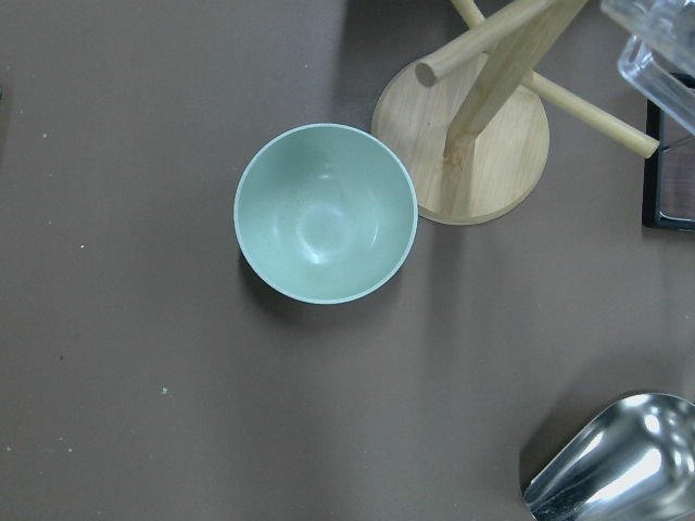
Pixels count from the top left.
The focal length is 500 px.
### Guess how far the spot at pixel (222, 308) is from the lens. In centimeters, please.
41.5 centimeters

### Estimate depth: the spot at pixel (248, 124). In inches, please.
16.9 inches

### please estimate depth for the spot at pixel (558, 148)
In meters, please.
0.431 meters

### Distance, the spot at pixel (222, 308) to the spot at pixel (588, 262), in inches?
12.1 inches

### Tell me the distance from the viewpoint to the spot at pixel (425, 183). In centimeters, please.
41.7 centimeters

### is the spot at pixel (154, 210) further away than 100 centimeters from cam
no

